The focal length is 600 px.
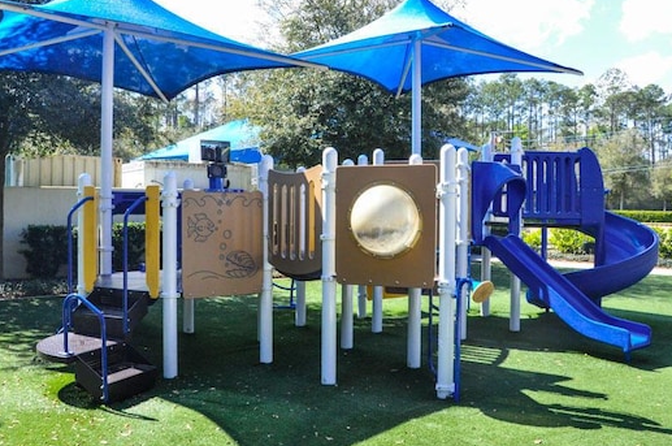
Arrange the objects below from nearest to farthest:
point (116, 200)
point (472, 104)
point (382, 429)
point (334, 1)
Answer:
point (382, 429), point (116, 200), point (334, 1), point (472, 104)

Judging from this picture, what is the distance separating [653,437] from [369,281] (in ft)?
7.93

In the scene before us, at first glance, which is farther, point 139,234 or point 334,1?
point 334,1

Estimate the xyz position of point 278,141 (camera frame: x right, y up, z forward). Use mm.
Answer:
(-1358, 1944, 14214)

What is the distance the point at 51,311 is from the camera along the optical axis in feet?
28.1

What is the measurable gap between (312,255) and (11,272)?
27.0 ft

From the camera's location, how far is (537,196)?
324 inches

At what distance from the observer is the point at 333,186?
5528 mm

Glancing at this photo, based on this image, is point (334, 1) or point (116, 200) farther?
point (334, 1)

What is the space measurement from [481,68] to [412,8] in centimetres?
188

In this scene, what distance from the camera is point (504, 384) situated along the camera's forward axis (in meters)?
5.66

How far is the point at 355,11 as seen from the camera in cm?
1512

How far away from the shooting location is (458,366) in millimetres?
5168

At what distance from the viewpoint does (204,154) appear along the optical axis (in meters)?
6.34

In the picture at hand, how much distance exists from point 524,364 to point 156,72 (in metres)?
6.18

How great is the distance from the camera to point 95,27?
584 cm

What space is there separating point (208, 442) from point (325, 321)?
5.81 ft

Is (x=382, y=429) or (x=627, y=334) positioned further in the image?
(x=627, y=334)

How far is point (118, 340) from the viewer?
5352mm

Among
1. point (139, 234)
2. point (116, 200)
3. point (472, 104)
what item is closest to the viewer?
point (116, 200)

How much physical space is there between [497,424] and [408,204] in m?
1.88

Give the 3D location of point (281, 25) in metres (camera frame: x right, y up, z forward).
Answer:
(-1.43, 5.16, 15.57)

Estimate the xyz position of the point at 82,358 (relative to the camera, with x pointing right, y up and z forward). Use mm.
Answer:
(-2076, -1107, 4890)
